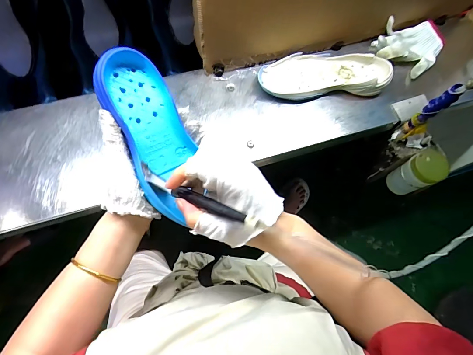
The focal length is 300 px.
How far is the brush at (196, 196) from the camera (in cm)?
30.6
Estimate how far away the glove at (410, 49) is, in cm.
67.4
